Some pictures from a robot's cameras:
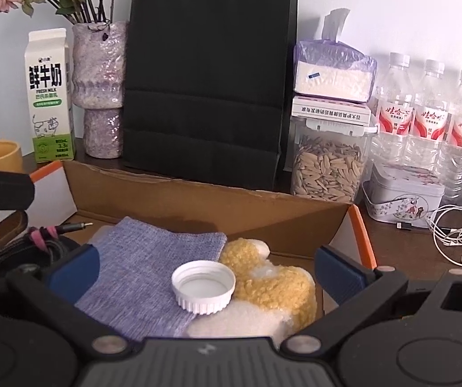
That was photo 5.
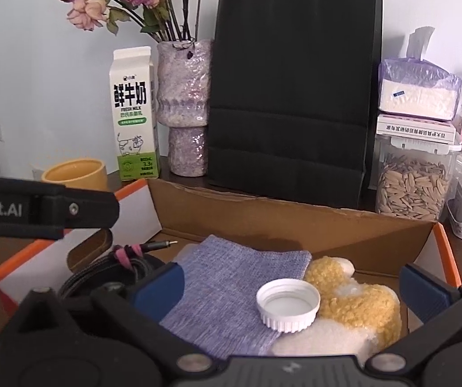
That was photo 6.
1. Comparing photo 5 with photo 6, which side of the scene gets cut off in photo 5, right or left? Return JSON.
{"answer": "left"}
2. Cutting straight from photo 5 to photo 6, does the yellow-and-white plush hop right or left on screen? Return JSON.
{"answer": "right"}
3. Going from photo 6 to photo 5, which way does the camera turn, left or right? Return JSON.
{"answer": "right"}
